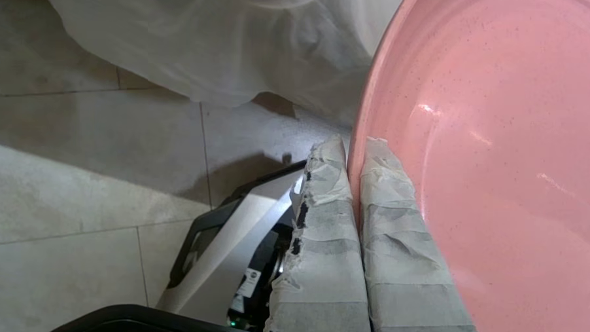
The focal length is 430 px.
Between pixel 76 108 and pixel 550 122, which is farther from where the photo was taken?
pixel 76 108

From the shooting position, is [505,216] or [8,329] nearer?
[505,216]

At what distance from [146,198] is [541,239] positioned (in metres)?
1.000

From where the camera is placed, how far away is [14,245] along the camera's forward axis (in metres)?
0.980

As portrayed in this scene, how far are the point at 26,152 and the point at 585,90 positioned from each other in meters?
1.072

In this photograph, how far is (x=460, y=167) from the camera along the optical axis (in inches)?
6.37

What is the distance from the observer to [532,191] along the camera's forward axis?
0.167 metres

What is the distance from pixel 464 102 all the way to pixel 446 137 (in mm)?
15

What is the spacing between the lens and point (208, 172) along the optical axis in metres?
1.085

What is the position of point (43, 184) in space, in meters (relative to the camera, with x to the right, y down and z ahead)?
(-0.568, 0.042, 0.986)

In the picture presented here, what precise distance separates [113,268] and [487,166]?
3.452 ft

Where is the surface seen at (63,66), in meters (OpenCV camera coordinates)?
(-0.513, -0.221, 0.974)

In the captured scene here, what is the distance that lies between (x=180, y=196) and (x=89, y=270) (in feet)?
0.898

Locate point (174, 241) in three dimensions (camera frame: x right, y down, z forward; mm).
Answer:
(-301, 190, 1077)

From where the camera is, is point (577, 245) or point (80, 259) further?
point (80, 259)

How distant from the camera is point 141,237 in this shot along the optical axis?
1.057 metres

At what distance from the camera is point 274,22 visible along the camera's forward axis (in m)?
0.625

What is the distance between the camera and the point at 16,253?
0.983 meters

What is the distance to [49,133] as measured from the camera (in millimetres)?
979

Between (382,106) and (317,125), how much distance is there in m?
1.005

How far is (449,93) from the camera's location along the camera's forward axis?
160mm
